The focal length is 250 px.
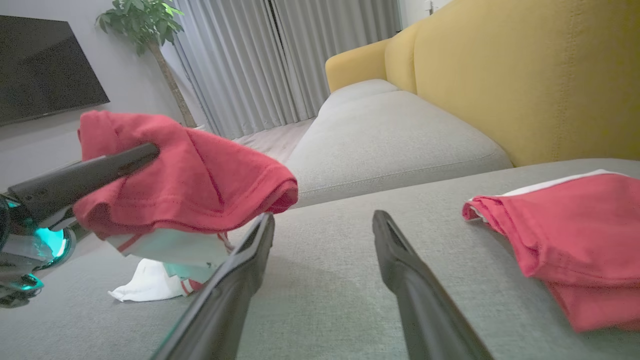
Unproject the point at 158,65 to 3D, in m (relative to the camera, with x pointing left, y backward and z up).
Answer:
(1.870, -2.785, 1.568)

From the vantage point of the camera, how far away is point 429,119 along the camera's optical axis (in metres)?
0.712

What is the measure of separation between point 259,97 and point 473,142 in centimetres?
341.6

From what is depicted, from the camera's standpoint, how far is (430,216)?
0.286 m

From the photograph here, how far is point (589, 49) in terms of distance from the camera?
0.339 metres

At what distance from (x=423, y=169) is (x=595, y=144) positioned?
0.900 ft

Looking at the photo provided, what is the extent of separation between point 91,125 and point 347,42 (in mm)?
3454

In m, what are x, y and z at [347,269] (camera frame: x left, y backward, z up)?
(-0.026, -0.239, -0.066)

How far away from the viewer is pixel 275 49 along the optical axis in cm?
315.1

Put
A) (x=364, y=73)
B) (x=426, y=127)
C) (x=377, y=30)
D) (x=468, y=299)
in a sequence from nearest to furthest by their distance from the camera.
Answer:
(x=468, y=299) < (x=426, y=127) < (x=364, y=73) < (x=377, y=30)

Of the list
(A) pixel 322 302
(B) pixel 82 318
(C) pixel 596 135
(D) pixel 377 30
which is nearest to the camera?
(A) pixel 322 302

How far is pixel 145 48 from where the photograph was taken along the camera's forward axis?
8.846 feet

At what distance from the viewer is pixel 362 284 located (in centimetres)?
21.9

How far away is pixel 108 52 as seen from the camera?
2339mm

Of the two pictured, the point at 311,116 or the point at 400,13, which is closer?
the point at 400,13

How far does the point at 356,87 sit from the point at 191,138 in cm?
208.0

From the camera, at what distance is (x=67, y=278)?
0.404 m

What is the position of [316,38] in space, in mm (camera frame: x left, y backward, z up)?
(55, -3036, 2023)

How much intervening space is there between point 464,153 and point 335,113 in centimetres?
75.7

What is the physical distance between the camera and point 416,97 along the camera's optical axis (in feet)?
3.506

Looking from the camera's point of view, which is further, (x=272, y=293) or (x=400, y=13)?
(x=400, y=13)

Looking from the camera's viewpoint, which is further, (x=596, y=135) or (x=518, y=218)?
(x=596, y=135)

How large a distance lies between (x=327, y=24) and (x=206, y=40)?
1593 millimetres
